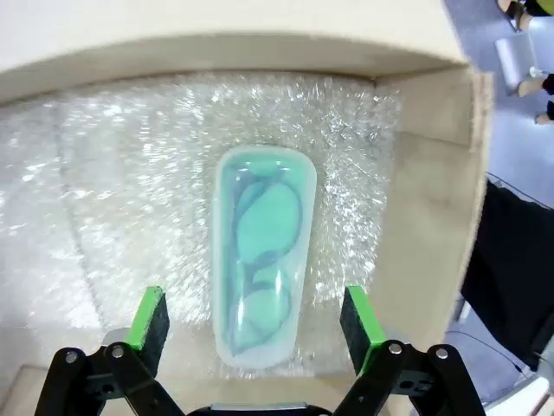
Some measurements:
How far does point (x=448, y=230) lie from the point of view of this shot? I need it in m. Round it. About 0.16 m
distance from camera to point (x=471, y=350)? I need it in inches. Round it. About 69 in
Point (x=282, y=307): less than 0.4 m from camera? Yes
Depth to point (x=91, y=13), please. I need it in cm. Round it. About 8 cm
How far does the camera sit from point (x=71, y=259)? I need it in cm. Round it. About 20 cm
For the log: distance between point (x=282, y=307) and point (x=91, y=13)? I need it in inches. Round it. About 8 in
